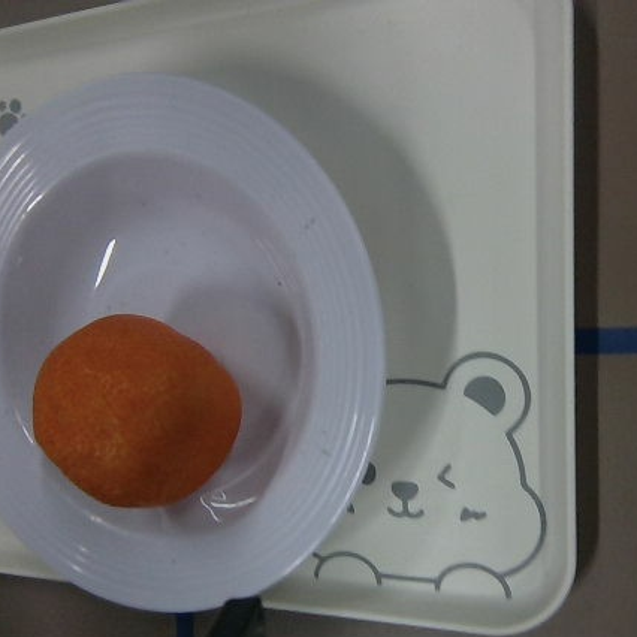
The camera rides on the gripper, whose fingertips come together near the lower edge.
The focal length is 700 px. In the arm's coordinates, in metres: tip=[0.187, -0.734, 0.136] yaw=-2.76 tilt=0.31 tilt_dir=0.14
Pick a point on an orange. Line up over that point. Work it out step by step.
Orange: pixel (136, 407)
Where the gripper would land: (539, 494)
Offset right in the image ≈ -0.134 m
Offset up in the image ≈ 0.039 m
Image right, in the arm's axes = (cos(yaw), sin(yaw)) = (cos(-2.76), sin(-2.76)) = (-0.928, -0.372)
Image up, in the arm's axes = (-sin(yaw), cos(yaw)) = (0.372, -0.928)
Move = offset right × image right + offset up × image up = -0.134 × (-0.928, -0.372) + 0.039 × (0.372, -0.928) = (0.139, 0.014) m
New position = tip + move = (0.187, -0.734) + (0.139, 0.014) = (0.326, -0.720) m
Length of the move = √(0.139² + 0.014²) = 0.140 m
Lined up before moving (within 0.02 m)? 0.140 ≥ 0.02, so no
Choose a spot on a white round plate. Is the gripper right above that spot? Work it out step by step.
White round plate: pixel (150, 195)
Where the gripper would land: (539, 494)
Offset right in the image ≈ -0.158 m
Offset up in the image ≈ 0.123 m
Image right, in the arm's axes = (cos(yaw), sin(yaw)) = (cos(-2.76), sin(-2.76)) = (-0.928, -0.372)
Image up, in the arm's axes = (-sin(yaw), cos(yaw)) = (0.372, -0.928)
Move = offset right × image right + offset up × image up = -0.158 × (-0.928, -0.372) + 0.123 × (0.372, -0.928) = (0.192, -0.055) m
New position = tip + move = (0.187, -0.734) + (0.192, -0.055) = (0.379, -0.789) m
Length of the move = √(0.192² + (-0.055)²) = 0.200 m
Lined up (within 0.02 m)? 0.200 ≥ 0.02, so no
